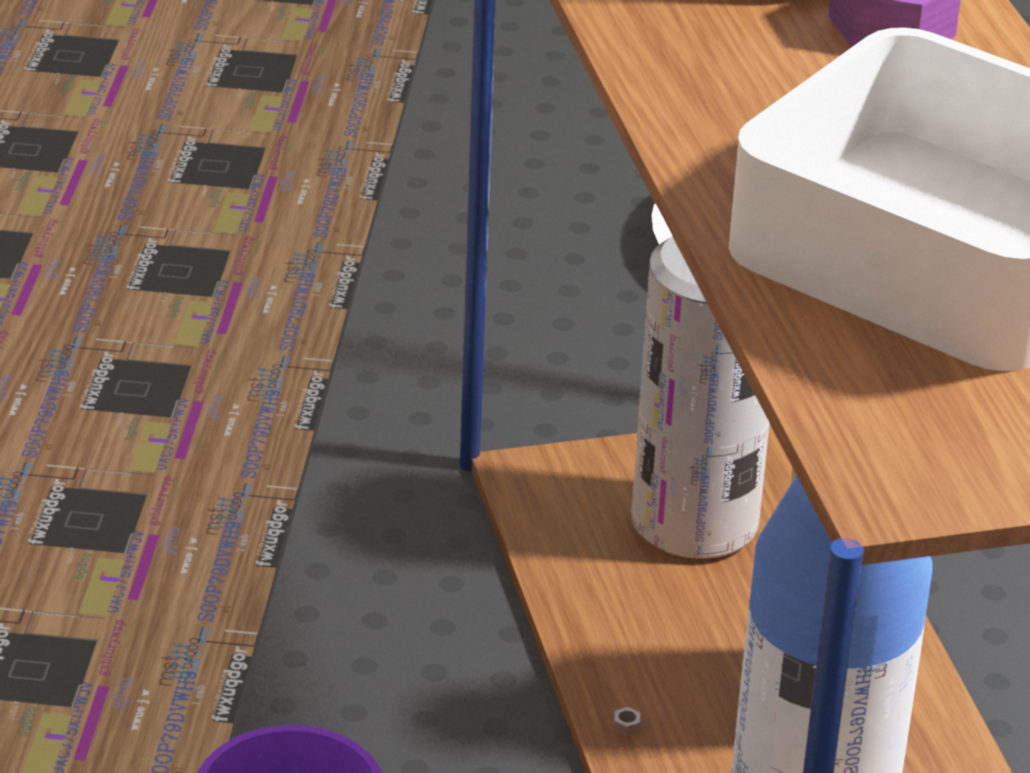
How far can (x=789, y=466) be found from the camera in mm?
1273

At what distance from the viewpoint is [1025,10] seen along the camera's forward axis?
162.8cm

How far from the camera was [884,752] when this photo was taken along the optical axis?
1023 millimetres

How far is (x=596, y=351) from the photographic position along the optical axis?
1349 mm

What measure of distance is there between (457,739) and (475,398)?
6.85 inches

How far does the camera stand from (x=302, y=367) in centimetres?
257.9

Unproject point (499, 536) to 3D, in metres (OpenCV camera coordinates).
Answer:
(-0.007, 0.062, 1.233)

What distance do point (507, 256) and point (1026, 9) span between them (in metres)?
0.387

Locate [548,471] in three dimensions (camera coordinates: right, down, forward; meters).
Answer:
(0.014, 0.036, 1.265)

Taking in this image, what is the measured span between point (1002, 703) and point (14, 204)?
1765 mm

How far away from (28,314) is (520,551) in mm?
1480

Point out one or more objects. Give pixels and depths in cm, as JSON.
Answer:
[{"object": "nut", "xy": [627, 716], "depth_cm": 113.7}]

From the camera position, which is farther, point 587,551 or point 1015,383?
point 587,551

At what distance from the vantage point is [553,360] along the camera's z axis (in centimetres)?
134.3

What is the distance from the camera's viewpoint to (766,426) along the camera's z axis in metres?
1.194

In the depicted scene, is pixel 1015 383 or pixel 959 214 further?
pixel 959 214

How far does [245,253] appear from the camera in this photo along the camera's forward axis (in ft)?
8.926

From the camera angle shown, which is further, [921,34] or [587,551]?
[587,551]
